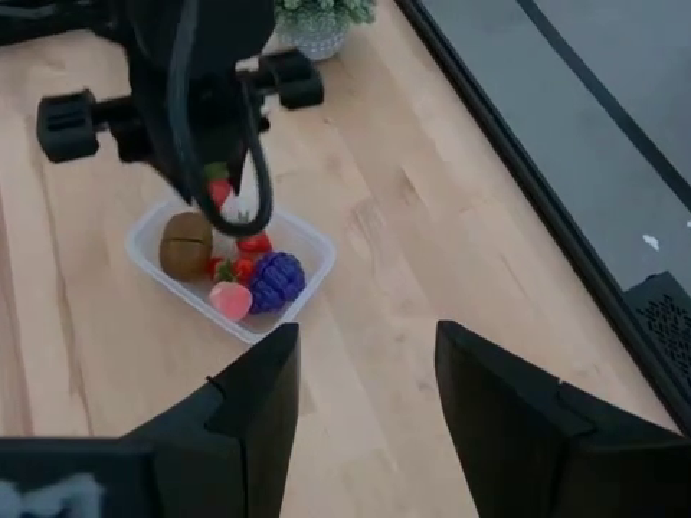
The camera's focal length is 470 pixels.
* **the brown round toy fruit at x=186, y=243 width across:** 4.7 centimeters
